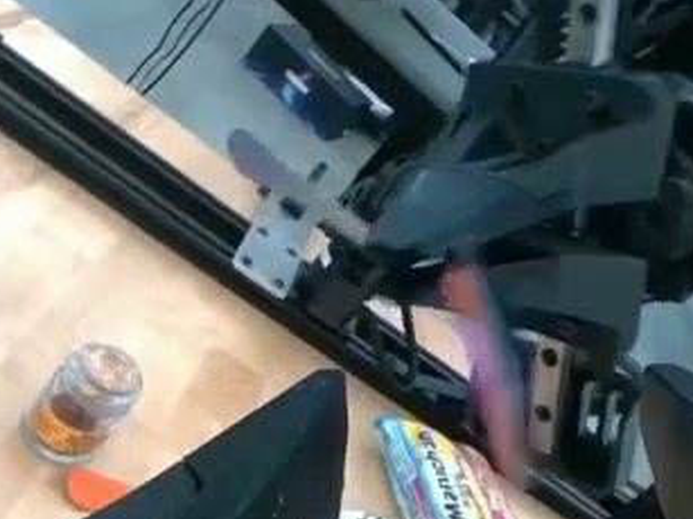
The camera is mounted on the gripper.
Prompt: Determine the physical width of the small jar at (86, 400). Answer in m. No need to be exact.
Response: 0.04 m

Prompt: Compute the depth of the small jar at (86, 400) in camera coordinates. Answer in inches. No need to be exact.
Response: 14 in

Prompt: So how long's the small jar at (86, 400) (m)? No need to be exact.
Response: 0.07 m

